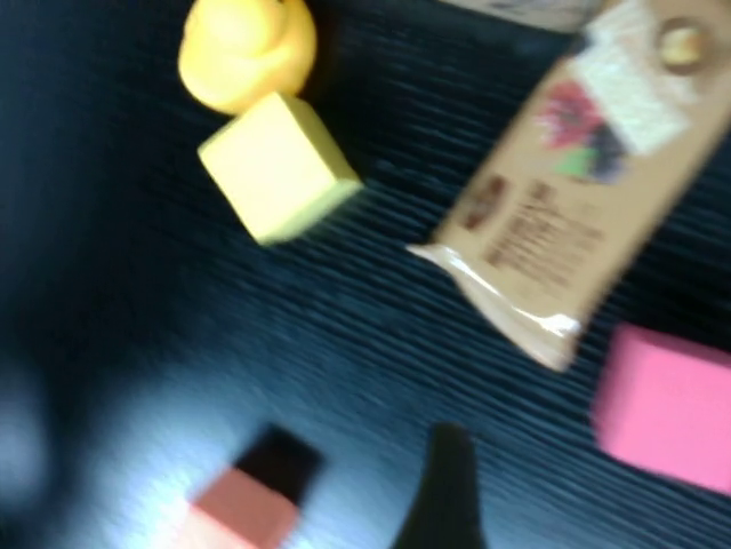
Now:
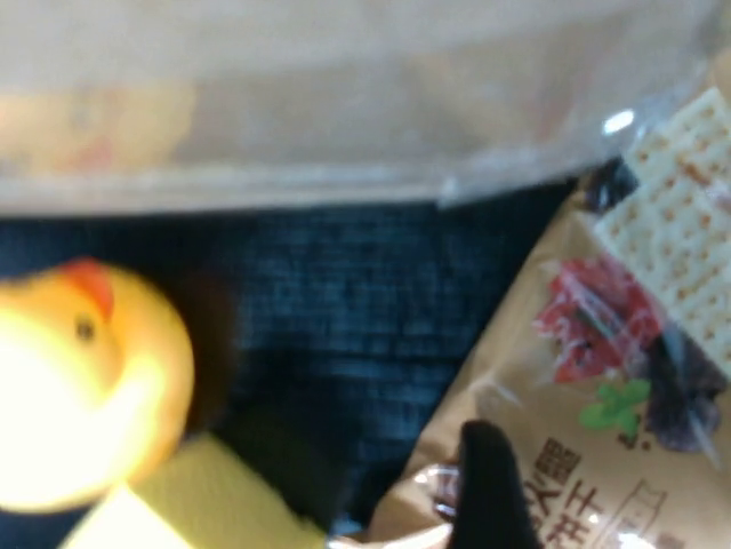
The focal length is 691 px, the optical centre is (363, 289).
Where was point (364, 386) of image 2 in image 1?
[403, 103]
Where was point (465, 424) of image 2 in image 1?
on the gripper
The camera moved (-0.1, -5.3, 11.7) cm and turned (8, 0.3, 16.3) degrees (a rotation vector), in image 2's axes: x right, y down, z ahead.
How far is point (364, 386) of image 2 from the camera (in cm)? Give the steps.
Match in image 1: (403, 103)
Lens distortion: small
Without the rotation = (403, 103) rotated by (-8, -0.3, -16.3) degrees = (359, 199)
Shift in y = 199 − 386 = -187 px
Pixels from centre = 199 − 289 = -90 px
Depth = (focal length × move down − pixels from centre × move ahead) ÷ shift = (691 × (-5.3) − (-90) × 11.7) ÷ (-187) = (-3662.3 − (-1053)) ÷ (-187) = -2609.3 ÷ (-187) = 14.0 cm
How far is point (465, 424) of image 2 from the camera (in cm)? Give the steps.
Match in image 1: it moves with the camera, so can't triangulate
Depth by eye ≈ 11.3 cm
